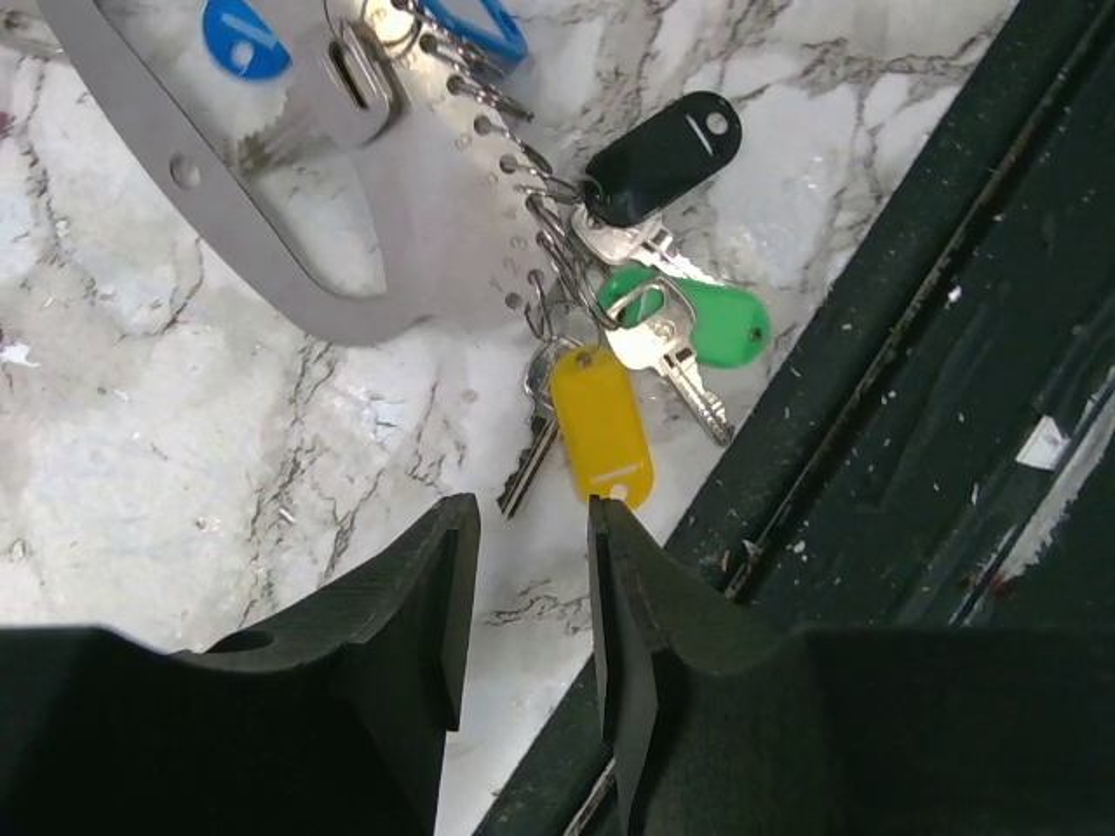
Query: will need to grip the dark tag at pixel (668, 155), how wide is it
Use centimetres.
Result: 2.1 centimetres
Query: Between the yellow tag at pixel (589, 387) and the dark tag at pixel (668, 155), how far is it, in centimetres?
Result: 6.6 centimetres
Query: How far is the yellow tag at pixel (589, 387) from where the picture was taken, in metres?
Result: 0.179 metres
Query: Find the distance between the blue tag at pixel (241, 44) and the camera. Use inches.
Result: 6.7 inches
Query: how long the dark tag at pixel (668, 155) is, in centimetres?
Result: 4.9 centimetres
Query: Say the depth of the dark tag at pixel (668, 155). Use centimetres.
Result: 18.3 centimetres
